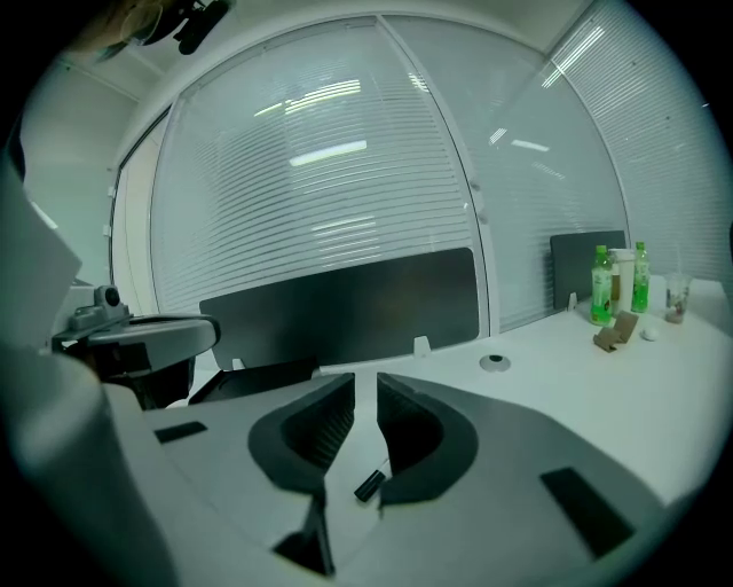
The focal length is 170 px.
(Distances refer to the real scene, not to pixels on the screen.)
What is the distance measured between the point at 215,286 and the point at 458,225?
0.742m

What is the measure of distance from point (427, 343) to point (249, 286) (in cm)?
51.4

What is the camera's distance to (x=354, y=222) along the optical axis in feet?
1.379

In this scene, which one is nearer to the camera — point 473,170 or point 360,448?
point 360,448

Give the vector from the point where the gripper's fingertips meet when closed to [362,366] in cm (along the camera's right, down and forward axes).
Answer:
(0.0, 14.2, 31.5)

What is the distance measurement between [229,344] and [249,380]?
0.727 ft

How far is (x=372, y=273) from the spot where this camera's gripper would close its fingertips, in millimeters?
299

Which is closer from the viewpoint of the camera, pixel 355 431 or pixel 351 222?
pixel 355 431

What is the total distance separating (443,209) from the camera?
402 millimetres

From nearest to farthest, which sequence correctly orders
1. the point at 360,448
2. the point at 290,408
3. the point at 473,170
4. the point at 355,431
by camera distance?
the point at 290,408, the point at 360,448, the point at 355,431, the point at 473,170

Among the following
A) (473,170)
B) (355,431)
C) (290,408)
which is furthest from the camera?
(473,170)

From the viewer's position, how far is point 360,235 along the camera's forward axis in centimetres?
42.3

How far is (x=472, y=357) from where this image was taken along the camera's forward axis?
35.4cm

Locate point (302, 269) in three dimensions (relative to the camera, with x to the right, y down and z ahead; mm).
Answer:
(-164, -53, 437)

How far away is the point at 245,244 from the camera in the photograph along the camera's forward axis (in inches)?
17.28

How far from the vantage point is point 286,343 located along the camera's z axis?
422 mm

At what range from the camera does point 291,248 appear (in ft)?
1.426

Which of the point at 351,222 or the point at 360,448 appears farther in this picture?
the point at 351,222

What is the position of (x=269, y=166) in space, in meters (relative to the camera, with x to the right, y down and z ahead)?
(-0.285, -0.368, 0.412)

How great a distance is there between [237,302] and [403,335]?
17.81 inches

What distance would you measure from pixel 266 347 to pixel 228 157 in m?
0.646

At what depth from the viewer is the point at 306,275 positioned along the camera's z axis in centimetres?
39.9

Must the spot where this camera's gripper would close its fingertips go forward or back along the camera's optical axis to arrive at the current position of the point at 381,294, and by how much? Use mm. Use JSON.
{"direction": "forward", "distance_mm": 289}

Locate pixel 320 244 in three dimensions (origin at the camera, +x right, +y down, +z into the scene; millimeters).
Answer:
(-117, -117, 430)

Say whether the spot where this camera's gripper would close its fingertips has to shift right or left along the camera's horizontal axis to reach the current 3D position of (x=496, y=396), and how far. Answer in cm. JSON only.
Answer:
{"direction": "right", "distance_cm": 23.0}

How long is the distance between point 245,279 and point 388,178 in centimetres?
48.9

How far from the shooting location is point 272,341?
424 millimetres
